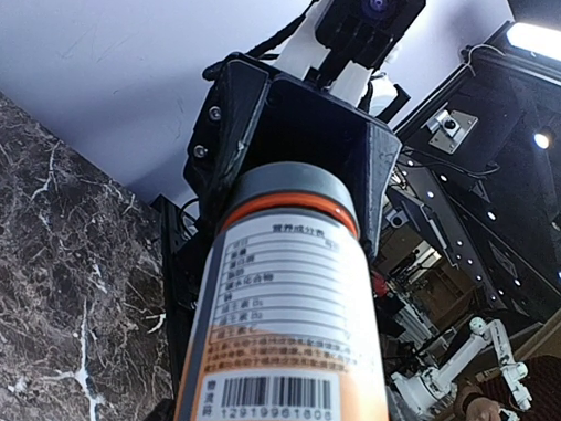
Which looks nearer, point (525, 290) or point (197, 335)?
point (197, 335)

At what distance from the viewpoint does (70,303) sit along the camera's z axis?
345mm

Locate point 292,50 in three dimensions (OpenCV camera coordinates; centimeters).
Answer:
(0.6, -8.3, 18.6)

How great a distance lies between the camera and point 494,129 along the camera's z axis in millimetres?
750

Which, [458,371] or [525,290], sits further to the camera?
[525,290]

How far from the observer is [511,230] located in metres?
5.129

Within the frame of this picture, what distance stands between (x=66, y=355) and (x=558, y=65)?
85.9cm

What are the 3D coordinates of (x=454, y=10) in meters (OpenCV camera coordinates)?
(0.393, -0.449, 0.711)

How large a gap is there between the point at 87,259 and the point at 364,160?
0.387 metres

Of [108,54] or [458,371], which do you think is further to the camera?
[458,371]

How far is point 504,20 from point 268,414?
1034 millimetres

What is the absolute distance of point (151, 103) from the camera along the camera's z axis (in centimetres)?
65.5

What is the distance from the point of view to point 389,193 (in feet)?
3.365

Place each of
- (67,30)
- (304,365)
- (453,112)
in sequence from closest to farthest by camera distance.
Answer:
(304,365) < (67,30) < (453,112)

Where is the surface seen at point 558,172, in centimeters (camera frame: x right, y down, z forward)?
(334.1, -45.7, 370.6)

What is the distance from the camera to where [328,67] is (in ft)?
0.591

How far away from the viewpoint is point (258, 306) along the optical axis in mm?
82

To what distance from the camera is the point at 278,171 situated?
0.117 metres

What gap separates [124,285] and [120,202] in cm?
19.5

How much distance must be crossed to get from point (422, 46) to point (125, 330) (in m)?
0.776

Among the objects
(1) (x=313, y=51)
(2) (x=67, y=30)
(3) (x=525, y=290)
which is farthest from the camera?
(3) (x=525, y=290)

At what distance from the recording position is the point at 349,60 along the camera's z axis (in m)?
0.167

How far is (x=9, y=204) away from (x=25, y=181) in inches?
2.54
